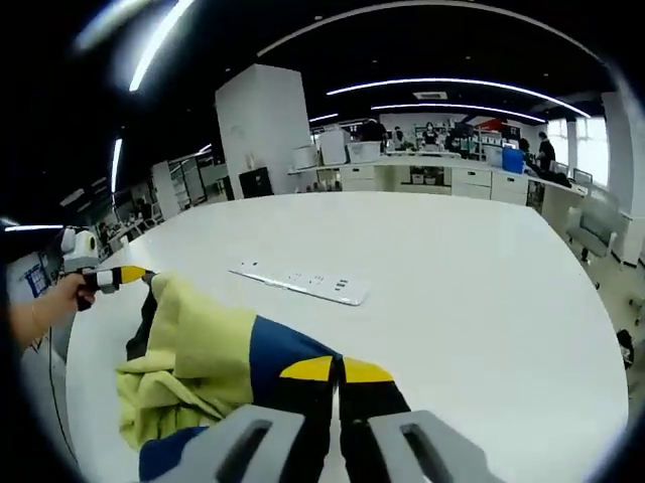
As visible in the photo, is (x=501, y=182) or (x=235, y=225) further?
(x=501, y=182)

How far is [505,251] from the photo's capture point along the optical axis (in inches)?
12.59

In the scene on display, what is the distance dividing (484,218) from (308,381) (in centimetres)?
58.8

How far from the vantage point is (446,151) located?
4068mm

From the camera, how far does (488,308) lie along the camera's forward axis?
21.8cm

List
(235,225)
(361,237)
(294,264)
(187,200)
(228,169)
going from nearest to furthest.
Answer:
(294,264) < (361,237) < (235,225) < (228,169) < (187,200)

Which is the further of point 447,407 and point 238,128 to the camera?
point 238,128

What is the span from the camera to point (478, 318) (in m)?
0.211

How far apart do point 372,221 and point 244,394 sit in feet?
1.590

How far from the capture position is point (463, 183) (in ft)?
5.189

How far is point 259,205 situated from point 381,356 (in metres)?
0.915

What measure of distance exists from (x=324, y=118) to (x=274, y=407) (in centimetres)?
671.5

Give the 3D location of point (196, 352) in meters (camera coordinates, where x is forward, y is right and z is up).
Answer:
(0.117, -0.096, -0.066)

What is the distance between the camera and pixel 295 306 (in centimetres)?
29.2

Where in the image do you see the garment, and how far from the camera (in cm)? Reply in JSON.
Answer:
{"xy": [208, 352], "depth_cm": 11.5}

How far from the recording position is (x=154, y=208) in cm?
386.3

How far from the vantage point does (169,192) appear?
4533 mm

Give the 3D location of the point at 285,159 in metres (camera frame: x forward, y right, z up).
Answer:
(2.580, -0.620, 1.341)
